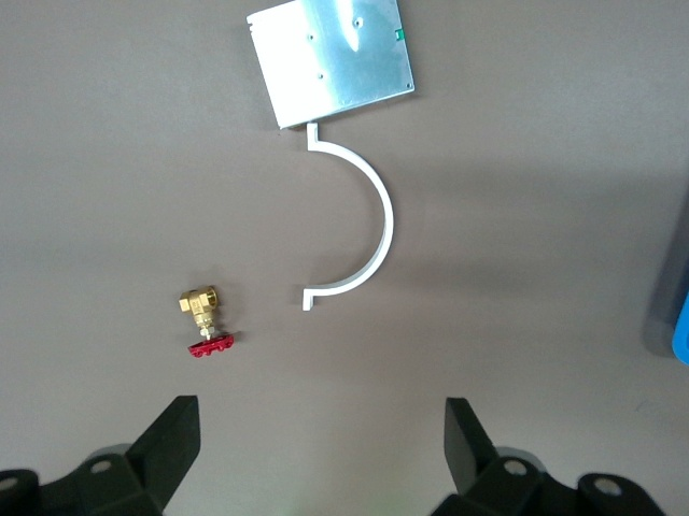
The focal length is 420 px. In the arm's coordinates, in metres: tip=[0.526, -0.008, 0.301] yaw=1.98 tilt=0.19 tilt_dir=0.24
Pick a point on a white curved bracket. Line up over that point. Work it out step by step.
White curved bracket: at (357, 278)
Going straight down, the gripper lands at: (346, 243)
Gap right in the picture ≈ 0.012 m
Gap up in the picture ≈ -0.033 m
Picture right, in the arm's axes = (cos(yaw), sin(yaw)) = (cos(1.98), sin(1.98)) = (-0.398, 0.917)
Picture up, in the arm's axes = (-sin(yaw), cos(yaw)) = (-0.917, -0.398)
Move = gap right · picture right + gap up · picture up = 0.012 · (-0.398, 0.917) + (-0.033) · (-0.917, -0.398) = (0.025, 0.024) m
Goal = tip + move = (0.526, -0.008) + (0.025, 0.024) = (0.551, 0.016) m
Length of the move = √(0.025² + 0.024²) = 0.035 m
Already lined up (within 0.02 m)? 0.035 ≥ 0.02, so no
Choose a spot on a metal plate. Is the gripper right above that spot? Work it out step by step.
Metal plate: at (334, 56)
Going straight down, the gripper lands at: (346, 243)
Gap right in the picture ≈ -0.007 m
Gap up in the picture ≈ 0.183 m
Picture right, in the arm's axes = (cos(yaw), sin(yaw)) = (cos(1.98), sin(1.98)) = (-0.398, 0.917)
Picture up, in the arm's axes = (-sin(yaw), cos(yaw)) = (-0.917, -0.398)
Move = gap right · picture right + gap up · picture up = -0.007 · (-0.398, 0.917) + 0.183 · (-0.917, -0.398) = (-0.165, -0.079) m
Goal = tip + move = (0.526, -0.008) + (-0.165, -0.079) = (0.361, -0.087) m
Length of the move = √((-0.165)² + (-0.079)²) = 0.183 m
Lined up (within 0.02 m)? 0.183 ≥ 0.02, so no
